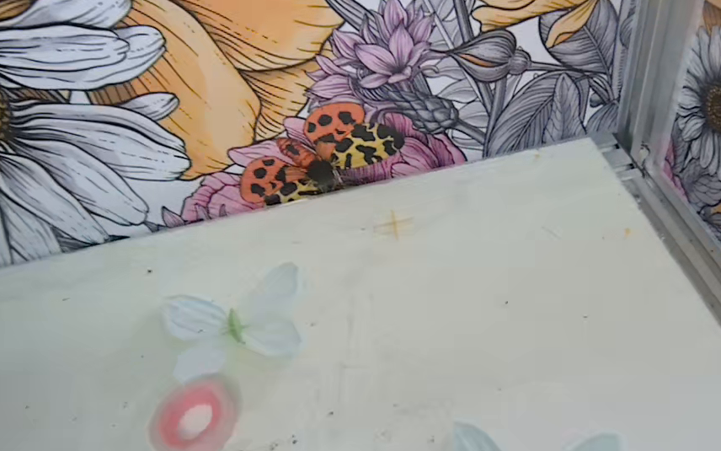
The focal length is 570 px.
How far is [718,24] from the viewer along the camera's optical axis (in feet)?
1.334

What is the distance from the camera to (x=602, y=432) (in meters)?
0.331

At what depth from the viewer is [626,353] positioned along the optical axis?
360 millimetres

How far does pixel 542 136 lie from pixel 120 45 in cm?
36.9

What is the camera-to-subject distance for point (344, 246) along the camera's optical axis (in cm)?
47.1

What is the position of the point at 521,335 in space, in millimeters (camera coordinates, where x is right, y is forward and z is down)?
(114, 385, 73)

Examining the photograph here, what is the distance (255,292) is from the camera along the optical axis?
0.455 m

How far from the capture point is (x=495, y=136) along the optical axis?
53.3 centimetres

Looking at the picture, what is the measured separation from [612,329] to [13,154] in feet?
1.542

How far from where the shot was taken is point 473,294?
415mm

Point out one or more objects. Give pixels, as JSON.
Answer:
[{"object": "pink tape ring", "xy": [195, 422]}]

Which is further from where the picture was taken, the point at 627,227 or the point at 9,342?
the point at 9,342

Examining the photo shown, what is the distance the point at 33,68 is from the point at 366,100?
24.3cm

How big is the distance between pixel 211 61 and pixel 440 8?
0.181m

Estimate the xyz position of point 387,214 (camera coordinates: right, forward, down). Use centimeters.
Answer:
(2.7, 48.6, -0.8)

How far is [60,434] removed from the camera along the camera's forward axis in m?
0.403

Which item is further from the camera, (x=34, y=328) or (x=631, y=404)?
(x=34, y=328)

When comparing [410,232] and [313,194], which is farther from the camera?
[313,194]
